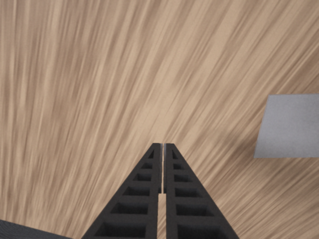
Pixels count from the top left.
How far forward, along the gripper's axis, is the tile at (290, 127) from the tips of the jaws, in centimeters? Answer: That'd be 5 cm.
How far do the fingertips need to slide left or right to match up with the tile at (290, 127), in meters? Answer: It comes to 0.11 m right.
